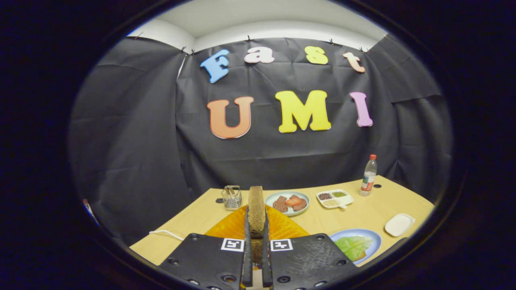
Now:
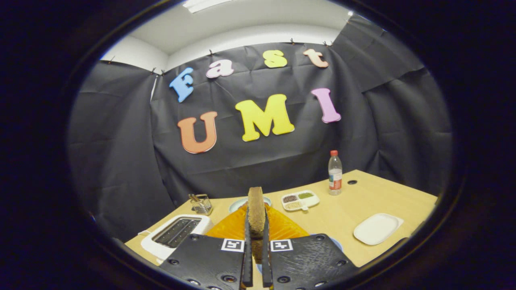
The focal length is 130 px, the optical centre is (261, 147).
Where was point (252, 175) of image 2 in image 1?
[282, 168]
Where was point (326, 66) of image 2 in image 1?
[363, 72]
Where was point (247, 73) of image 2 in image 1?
[289, 64]
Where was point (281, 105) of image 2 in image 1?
[322, 102]
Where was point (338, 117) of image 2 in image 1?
[371, 123]
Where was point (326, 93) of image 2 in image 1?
[362, 98]
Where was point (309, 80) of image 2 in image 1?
[348, 82]
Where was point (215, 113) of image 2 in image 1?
[251, 99]
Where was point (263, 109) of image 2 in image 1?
[303, 103]
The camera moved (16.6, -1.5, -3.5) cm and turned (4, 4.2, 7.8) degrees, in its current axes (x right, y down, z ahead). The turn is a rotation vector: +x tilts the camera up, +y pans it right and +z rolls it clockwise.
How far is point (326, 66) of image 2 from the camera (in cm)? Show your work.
In image 1: (363, 72)
Lens distortion: too large to triangulate
Estimated depth: about 82.1 cm
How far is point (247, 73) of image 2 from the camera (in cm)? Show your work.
In image 1: (289, 64)
Lens distortion: too large to triangulate
Estimated depth: about 86.2 cm
